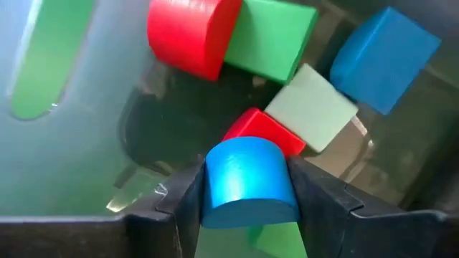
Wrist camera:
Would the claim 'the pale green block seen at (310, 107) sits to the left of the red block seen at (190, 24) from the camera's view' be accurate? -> No.
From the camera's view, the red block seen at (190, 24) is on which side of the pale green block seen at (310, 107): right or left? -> Left.
